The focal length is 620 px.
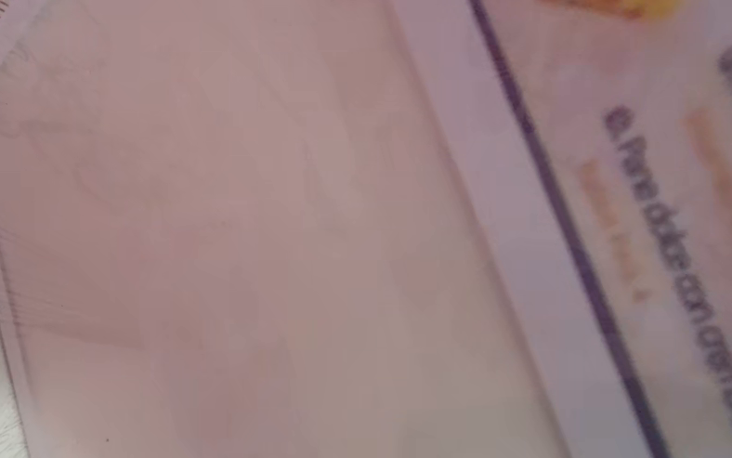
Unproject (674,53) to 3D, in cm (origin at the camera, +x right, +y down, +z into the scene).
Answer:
(3.3, -1.8, 8.7)

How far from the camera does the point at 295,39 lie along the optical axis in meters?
0.117

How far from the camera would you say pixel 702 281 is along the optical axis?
8.6 cm

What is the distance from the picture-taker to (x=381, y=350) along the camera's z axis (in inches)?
4.34

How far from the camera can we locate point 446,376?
0.340 ft

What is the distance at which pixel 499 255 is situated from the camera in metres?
0.098

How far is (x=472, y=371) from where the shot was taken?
0.101 metres

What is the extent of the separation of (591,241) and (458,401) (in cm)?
3.0

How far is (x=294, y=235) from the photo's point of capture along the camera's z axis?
119mm

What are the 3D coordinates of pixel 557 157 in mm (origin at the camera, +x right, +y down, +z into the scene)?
(23, -8, 94)

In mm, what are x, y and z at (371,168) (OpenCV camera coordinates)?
(-1, -9, 110)

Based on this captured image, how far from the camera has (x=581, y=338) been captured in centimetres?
9.3

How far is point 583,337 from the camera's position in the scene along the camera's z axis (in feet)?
0.304
